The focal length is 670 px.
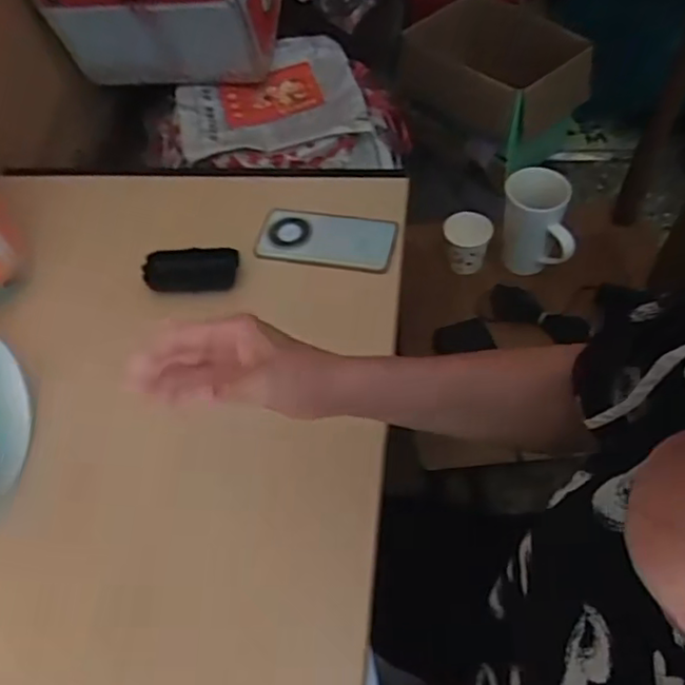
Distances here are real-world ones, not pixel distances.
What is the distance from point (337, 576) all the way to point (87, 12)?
1062 millimetres

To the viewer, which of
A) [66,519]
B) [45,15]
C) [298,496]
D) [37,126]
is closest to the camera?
[66,519]

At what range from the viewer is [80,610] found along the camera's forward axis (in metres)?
0.505

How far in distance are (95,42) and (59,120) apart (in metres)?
0.176

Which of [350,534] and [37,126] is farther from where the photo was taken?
[37,126]

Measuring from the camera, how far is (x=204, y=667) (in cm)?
52.2

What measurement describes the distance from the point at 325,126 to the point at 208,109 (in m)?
0.254

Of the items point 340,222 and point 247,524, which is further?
point 340,222

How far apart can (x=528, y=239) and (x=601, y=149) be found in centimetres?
131.3

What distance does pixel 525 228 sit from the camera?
39.49 inches

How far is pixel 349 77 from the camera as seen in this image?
135.6 cm

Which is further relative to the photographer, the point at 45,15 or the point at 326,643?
the point at 45,15

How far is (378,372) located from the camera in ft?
1.625

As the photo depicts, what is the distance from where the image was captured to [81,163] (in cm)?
136.8

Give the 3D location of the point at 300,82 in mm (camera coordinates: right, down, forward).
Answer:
(-85, -531, 1373)

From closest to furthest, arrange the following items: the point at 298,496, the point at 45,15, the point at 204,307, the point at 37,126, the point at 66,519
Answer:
the point at 66,519 → the point at 298,496 → the point at 204,307 → the point at 45,15 → the point at 37,126

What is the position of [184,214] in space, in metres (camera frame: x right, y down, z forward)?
(-0.206, -0.167, 0.877)

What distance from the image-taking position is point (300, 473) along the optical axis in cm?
57.8

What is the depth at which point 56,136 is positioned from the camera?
1322 mm

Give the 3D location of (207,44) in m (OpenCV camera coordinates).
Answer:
(-0.250, -0.550, 1.241)

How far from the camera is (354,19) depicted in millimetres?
1580

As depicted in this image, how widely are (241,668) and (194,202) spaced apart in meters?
0.576

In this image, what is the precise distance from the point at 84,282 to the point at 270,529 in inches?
19.64
